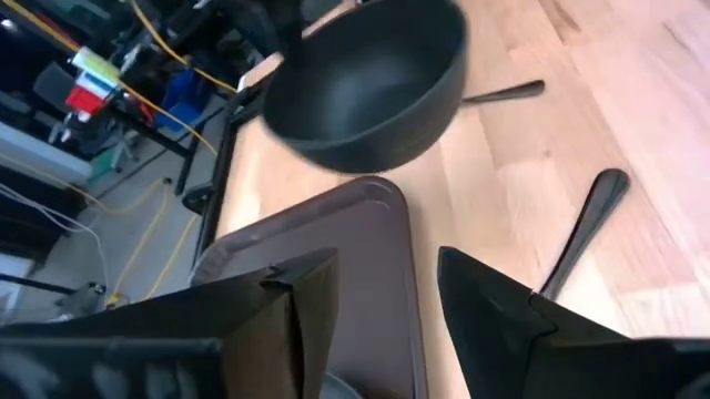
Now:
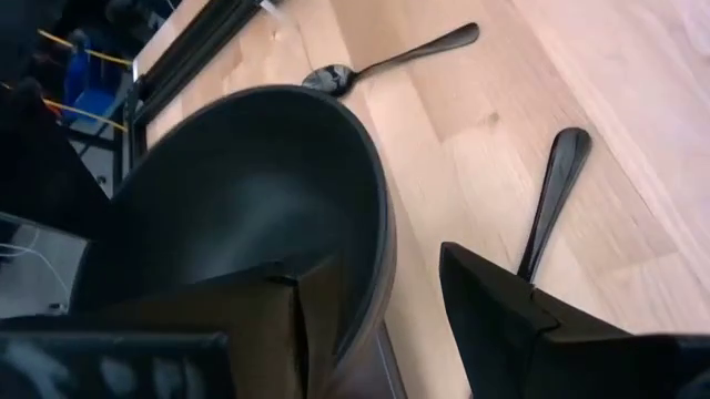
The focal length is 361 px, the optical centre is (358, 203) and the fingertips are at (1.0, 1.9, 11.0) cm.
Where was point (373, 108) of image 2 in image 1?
[442, 136]
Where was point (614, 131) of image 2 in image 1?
[651, 176]
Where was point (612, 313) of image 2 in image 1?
[630, 328]
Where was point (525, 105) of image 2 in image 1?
[575, 148]
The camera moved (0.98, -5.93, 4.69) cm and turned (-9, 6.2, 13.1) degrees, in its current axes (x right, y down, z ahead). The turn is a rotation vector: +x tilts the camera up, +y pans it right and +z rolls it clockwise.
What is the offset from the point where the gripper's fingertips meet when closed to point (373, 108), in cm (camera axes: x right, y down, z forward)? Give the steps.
Match in image 1: (442, 136)
Lens distortion: small
Corrected for the turn = (442, 136) rotated by (9, -6.2, -13.1) degrees = (381, 64)
Shift in y = 64 - 108 = -44 px
Pixels from centre = 64 - 203 = -139 px
Depth = (focal length · move down - pixels from centre · move ahead) / shift = (361 · (-5.93) - (-139) · 4.69) / (-44) = (-2140.73 - (-651.91)) / (-44) = -1488.82 / (-44) = 33.8 cm
Right of the camera = (x - centre x) · depth / focal length = (373 - 358) · 33.8 / 361 = 1.4 cm
Down from the camera = (y - centre y) · depth / focal length = (108 - 203) · 33.8 / 361 = -8.9 cm
Offset = (right, down, depth) - fingertips = (1.4, -8.9, 33.8) - (1.0, 1.9, 11.0) = (0.4, -10.8, 22.8) cm
If I closed now, would that point be between the fingertips? no
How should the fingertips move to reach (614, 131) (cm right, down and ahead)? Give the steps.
Match in image 1: (651, 176)
Lens distortion: small
Corrected for the turn = (651, 176) rotated by (9, -6.2, -13.1) degrees = (582, 63)
Shift in y = 63 - 131 = -68 px
Pixels from centre = 63 - 203 = -140 px
Depth = (focal length · move down - pixels from centre · move ahead) / shift = (361 · (-5.93) - (-140) · 4.69) / (-68) = (-2140.73 - (-656.6)) / (-68) = -1484.13 / (-68) = 21.8 cm
Right of the camera ≈ 15.7 cm
Down from the camera ≈ -4.4 cm
Offset = (right, down, depth) - fingertips = (15.7, -4.4, 21.8) - (1.0, 1.9, 11.0) = (14.7, -6.3, 10.8) cm
If I closed now, would that point be between the fingertips? no
